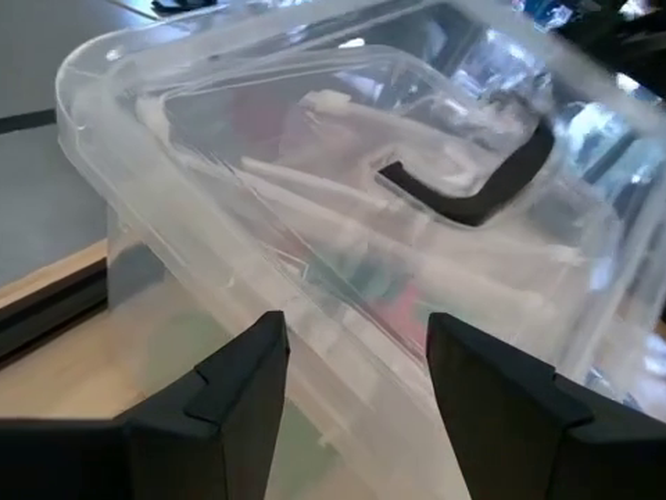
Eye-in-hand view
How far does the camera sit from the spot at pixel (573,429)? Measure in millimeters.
57 mm
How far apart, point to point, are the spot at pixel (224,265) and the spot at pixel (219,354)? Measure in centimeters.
6.0 cm
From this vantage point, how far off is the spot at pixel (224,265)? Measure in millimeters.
137 mm
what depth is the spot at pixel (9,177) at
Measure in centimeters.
122.5 cm
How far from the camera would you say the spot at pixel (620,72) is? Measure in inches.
12.4 in
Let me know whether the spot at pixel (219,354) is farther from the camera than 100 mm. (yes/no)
no
